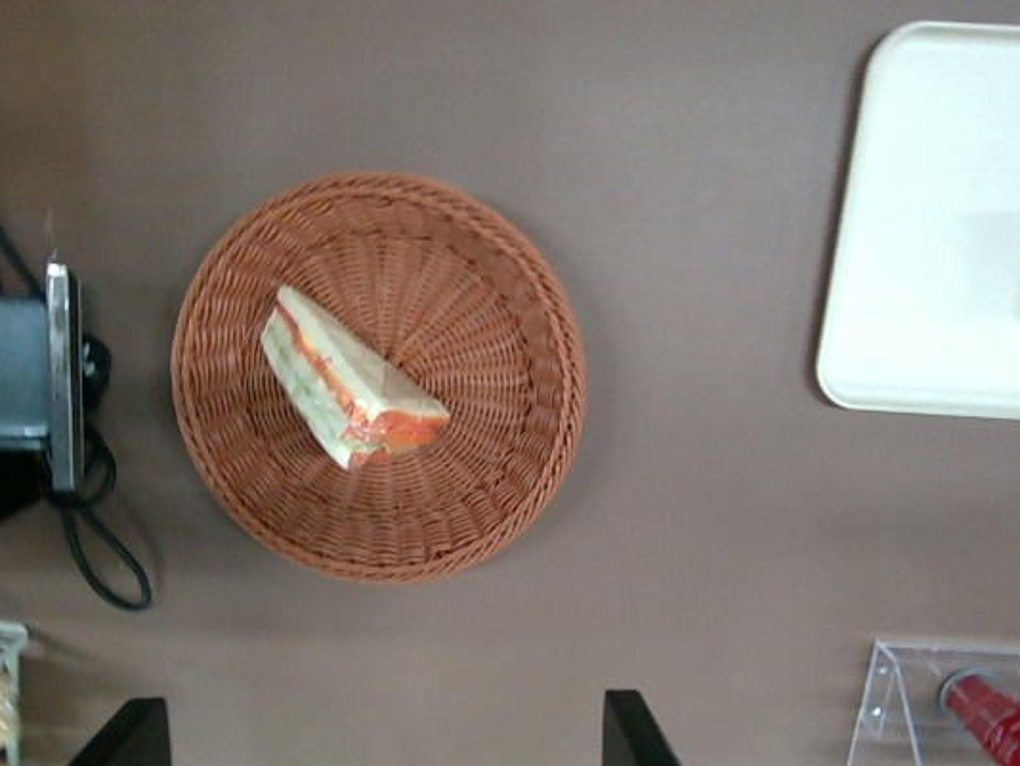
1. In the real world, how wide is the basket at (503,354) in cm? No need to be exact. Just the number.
29
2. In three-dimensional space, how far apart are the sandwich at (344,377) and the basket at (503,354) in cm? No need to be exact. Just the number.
14
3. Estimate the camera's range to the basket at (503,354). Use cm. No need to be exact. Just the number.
55
